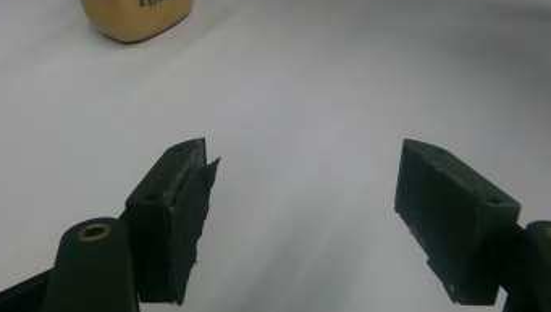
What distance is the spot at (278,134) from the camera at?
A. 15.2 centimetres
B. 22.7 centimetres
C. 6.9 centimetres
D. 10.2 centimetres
B.
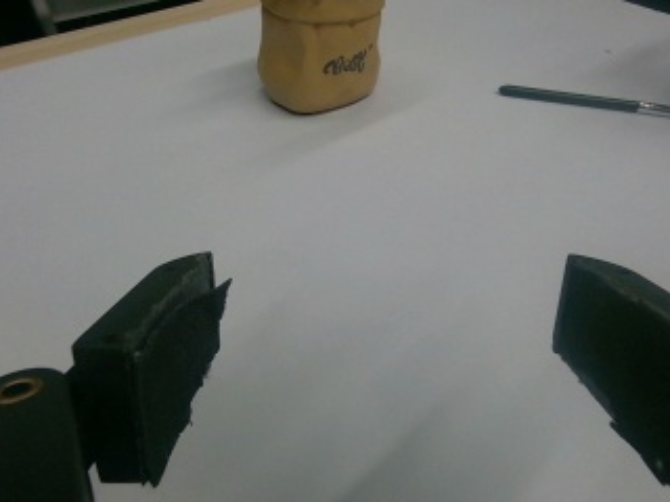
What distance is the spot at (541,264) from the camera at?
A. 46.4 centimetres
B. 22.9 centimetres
B.
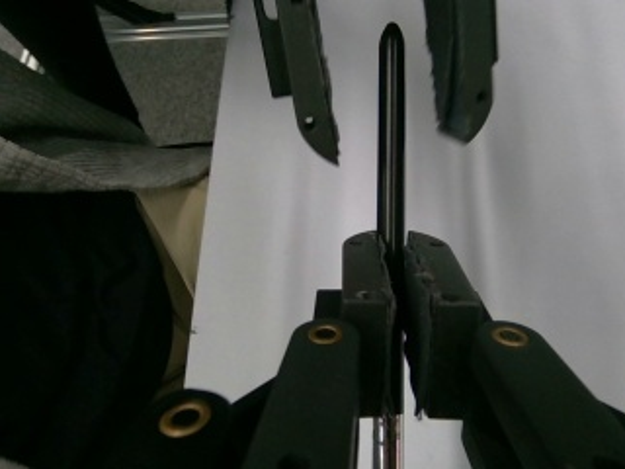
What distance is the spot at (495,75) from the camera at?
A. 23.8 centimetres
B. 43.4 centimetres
A.
